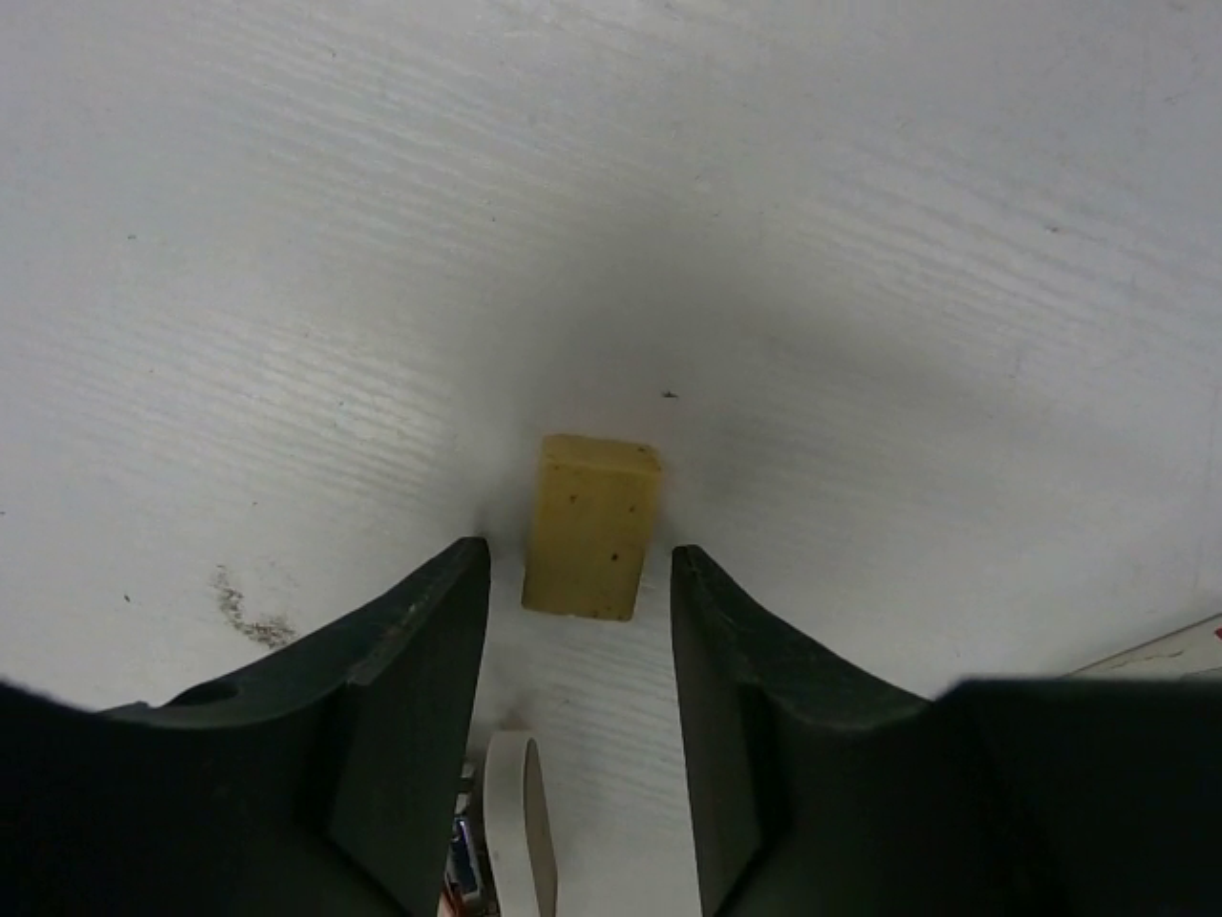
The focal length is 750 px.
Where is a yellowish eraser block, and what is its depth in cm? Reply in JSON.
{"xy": [596, 501], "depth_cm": 13.4}
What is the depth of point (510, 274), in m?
0.13
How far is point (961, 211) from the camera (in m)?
0.12
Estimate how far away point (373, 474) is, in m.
0.14
